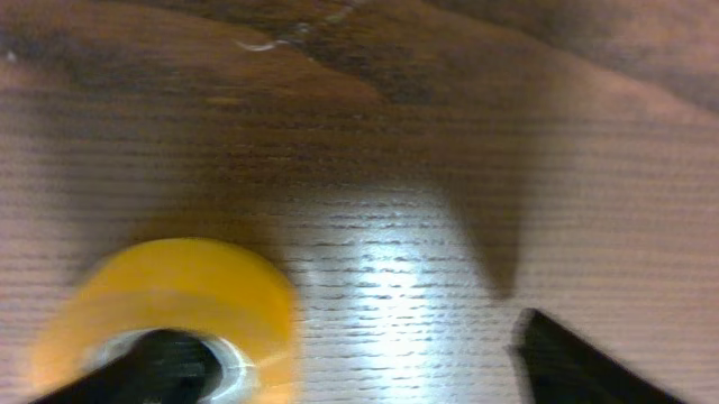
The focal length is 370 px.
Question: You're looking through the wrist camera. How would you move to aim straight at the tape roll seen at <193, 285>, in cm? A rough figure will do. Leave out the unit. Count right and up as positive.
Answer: -3, +2

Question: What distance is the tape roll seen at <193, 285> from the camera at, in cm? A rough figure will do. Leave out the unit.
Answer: 7

